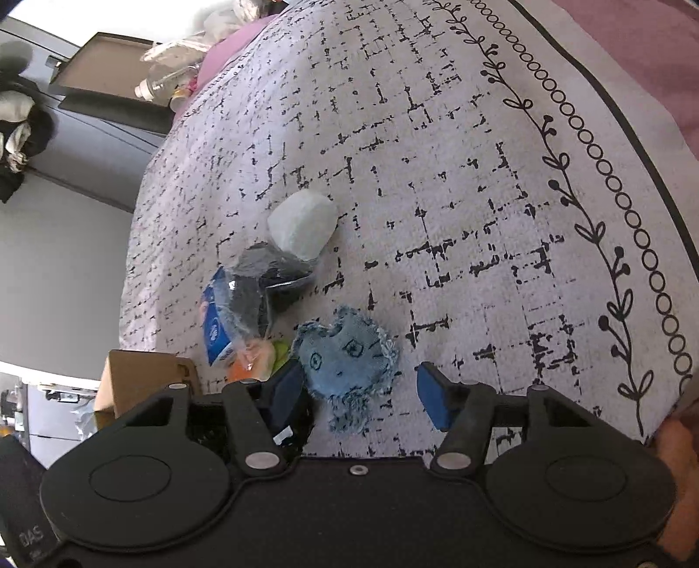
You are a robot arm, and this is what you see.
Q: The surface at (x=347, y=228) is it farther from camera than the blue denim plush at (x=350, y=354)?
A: yep
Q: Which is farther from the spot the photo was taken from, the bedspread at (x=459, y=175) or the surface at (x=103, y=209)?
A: the surface at (x=103, y=209)
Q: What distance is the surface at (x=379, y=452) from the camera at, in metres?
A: approx. 0.158 m
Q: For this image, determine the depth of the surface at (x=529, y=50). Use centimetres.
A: approx. 15.7 cm
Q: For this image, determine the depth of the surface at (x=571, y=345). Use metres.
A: approx. 0.122 m
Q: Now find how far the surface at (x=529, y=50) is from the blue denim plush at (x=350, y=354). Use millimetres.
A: approx. 232 mm
